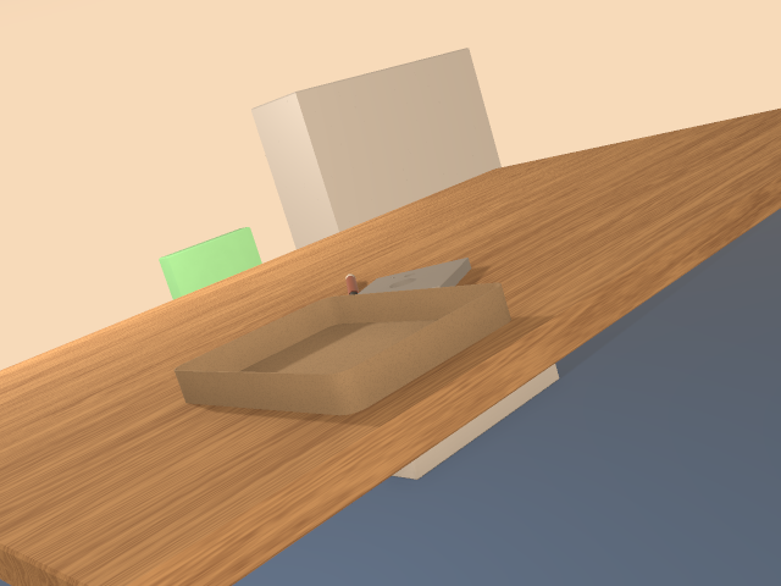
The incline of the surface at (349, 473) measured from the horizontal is 90°.
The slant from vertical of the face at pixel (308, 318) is 0°.
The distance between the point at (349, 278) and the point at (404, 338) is 402 mm.
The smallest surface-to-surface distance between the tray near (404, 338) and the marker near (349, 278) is 68 mm.
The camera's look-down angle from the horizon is 11°.
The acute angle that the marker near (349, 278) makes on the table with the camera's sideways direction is 85°.
